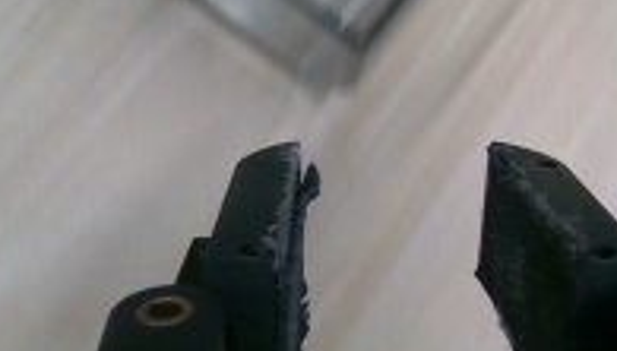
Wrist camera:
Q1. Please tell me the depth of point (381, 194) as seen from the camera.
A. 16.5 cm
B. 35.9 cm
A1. A. 16.5 cm

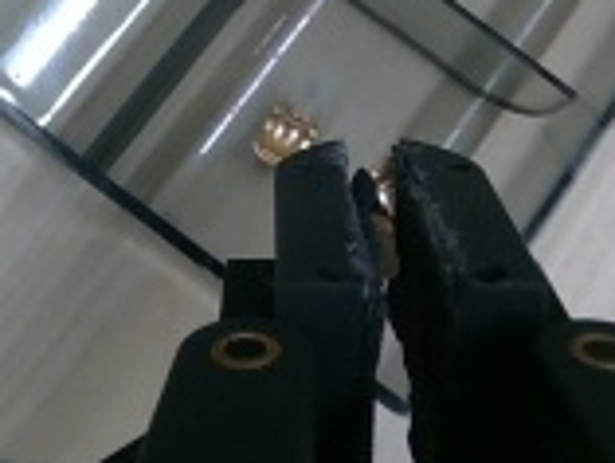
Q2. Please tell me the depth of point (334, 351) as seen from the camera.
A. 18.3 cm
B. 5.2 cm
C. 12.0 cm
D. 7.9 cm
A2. D. 7.9 cm

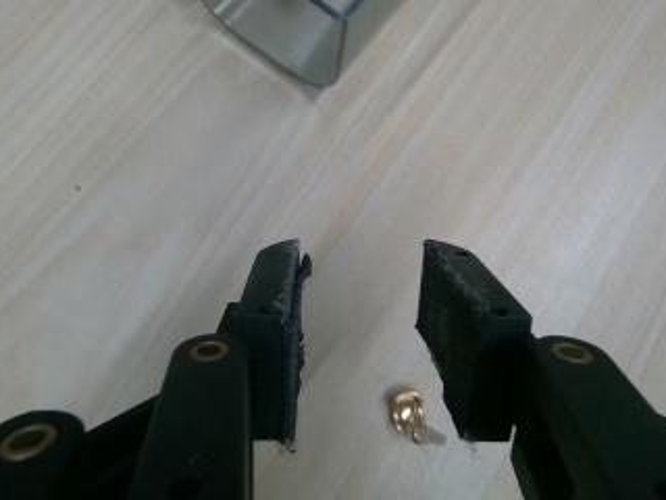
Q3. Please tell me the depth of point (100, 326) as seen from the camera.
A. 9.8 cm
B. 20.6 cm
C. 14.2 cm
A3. C. 14.2 cm

